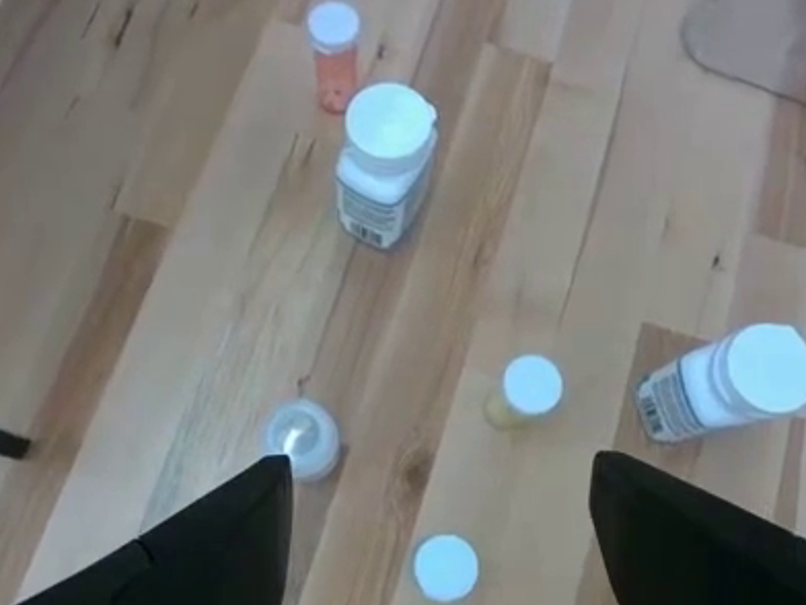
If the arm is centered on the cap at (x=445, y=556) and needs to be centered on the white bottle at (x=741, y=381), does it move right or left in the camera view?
right
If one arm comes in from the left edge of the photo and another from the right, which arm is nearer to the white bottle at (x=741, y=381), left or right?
right
